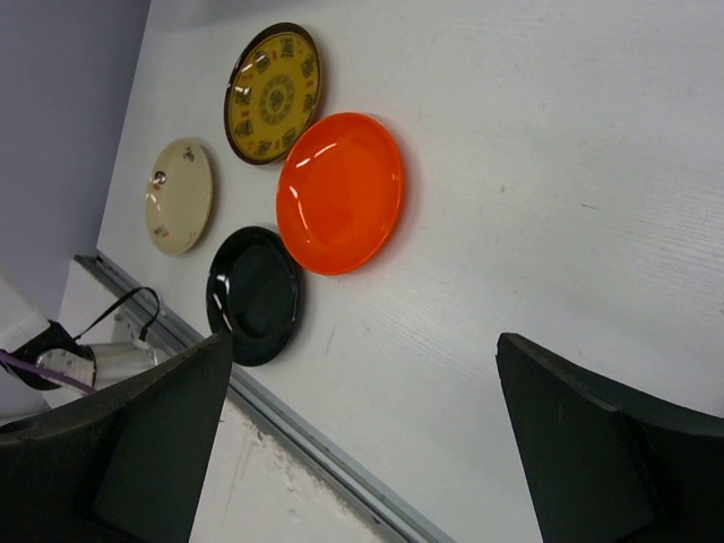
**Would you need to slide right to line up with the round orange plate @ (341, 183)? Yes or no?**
no

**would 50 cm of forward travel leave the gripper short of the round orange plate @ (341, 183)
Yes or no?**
no

